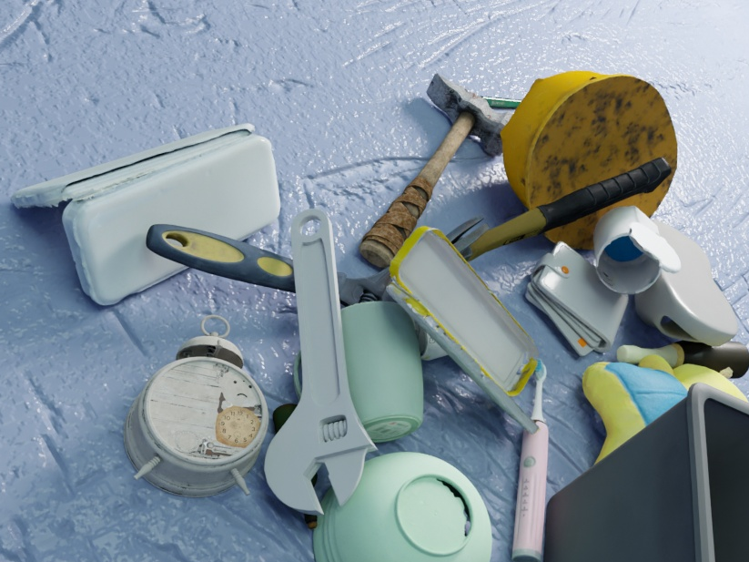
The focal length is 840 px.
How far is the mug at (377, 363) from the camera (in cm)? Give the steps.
Edges: (376, 301), (393, 440)
Real size across the line of sight ≈ 12.1 cm
Size in the image = √((393 - 376)² + (440 - 301)²) = 140 px
Depth = focal length × real size / size in the image = 840 × 12.1 / 140 = 72.6 cm
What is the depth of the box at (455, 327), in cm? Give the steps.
Edges: (390, 277), (537, 427)
Real size across the line of sight ≈ 19.1 cm
Size in the image = √((537 - 390)² + (427 - 277)²) = 210 px
Depth = focal length × real size / size in the image = 840 × 19.1 / 210 = 76.4 cm
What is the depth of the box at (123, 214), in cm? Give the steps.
Edges: (13, 203), (254, 128)
Real size across the line of sight ≈ 22.3 cm
Size in the image = √((254 - 13)² + (203 - 128)²) = 252 px
Depth = focal length × real size / size in the image = 840 × 22.3 / 252 = 74.3 cm
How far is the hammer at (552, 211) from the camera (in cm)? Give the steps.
Edges: (461, 252), (671, 168)
Real size across the line of sight ≈ 24.1 cm
Size in the image = √((671 - 461)² + (252 - 168)²) = 226 px
Depth = focal length × real size / size in the image = 840 × 24.1 / 226 = 89.6 cm
